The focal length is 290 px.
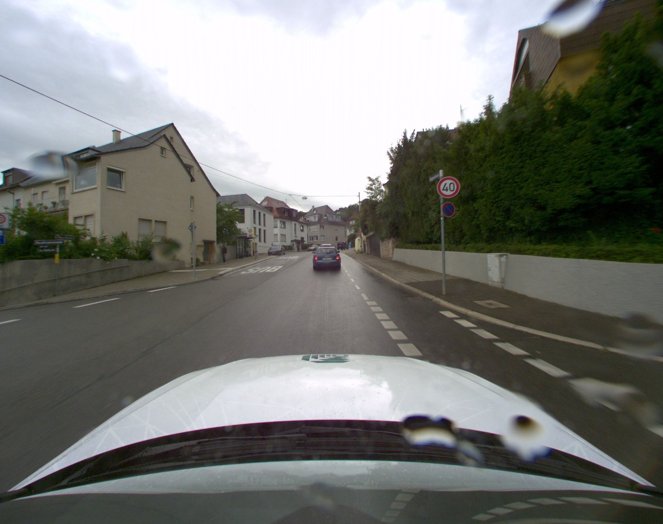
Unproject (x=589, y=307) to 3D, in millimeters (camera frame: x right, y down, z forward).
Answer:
(5317, 909, 6170)

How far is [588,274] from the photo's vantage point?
6.22 meters

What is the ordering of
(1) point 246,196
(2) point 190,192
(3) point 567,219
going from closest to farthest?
(3) point 567,219
(2) point 190,192
(1) point 246,196

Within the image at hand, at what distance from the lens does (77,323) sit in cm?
624

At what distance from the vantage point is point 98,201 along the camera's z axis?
53.6ft

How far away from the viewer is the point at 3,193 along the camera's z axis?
24196 mm

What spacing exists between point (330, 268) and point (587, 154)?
13.2 meters

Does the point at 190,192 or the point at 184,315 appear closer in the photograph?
the point at 184,315

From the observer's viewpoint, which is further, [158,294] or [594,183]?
[158,294]

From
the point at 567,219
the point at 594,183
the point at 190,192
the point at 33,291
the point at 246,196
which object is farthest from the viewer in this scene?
the point at 246,196

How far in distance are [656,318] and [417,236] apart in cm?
1247

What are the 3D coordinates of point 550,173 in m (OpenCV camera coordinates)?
(5.30, -2.13, 7.04)

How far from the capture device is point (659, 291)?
540 cm

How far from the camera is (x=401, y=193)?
18.9m

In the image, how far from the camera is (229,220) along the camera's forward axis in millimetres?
32826

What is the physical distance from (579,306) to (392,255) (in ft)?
53.2

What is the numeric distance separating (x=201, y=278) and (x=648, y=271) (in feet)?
50.4

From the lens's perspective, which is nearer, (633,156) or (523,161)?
(633,156)

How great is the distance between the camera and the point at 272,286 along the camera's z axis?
10.9 metres

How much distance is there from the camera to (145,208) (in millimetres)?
18909

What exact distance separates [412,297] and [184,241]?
19144mm

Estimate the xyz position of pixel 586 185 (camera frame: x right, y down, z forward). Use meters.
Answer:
(5.59, -1.67, 6.42)

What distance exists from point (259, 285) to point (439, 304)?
6.79m
